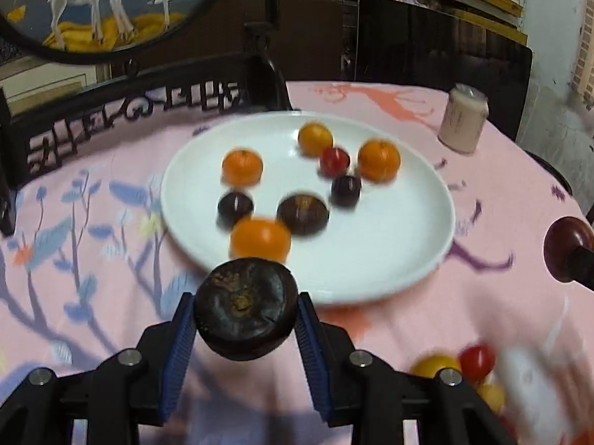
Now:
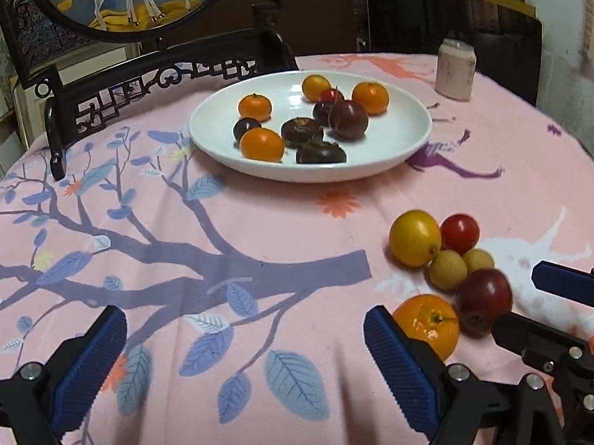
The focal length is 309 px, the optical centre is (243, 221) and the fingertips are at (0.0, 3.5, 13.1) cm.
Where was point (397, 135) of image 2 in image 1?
[416, 229]
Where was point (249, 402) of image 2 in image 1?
out of view
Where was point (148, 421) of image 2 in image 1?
out of view
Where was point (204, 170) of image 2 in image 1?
[181, 264]
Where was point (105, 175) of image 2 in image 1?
[59, 245]
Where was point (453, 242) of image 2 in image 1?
[470, 378]
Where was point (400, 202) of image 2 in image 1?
[416, 319]
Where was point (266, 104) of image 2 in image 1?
[257, 164]
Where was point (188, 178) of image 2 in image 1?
[162, 273]
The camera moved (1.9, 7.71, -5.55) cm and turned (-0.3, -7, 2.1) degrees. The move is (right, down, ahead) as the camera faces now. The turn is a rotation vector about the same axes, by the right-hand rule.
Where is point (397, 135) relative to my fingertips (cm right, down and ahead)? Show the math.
Match in image 1: (416, 229)
Lens distortion: too large to triangulate
Estimated depth ≈ 28.7 cm
Right of the camera ≈ 16.2 cm
Down from the camera ≈ -9.0 cm
Offset = (right, down, depth) - fingertips = (16.2, -9.0, 28.7) - (0.0, 3.5, 13.1) = (16.2, -12.5, 15.6) cm
Between the fingers? no
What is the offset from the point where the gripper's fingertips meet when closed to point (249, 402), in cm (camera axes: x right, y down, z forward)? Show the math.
Match in image 1: out of view, so can't triangulate
Estimated depth ≈ 13.7 cm
Right of the camera ≈ 0.3 cm
Down from the camera ≈ 9.2 cm
Offset = (right, down, depth) - fingertips = (0.3, 9.2, 13.7) - (0.0, 3.5, 13.1) = (0.3, 5.7, 0.6) cm
Between the fingers? no
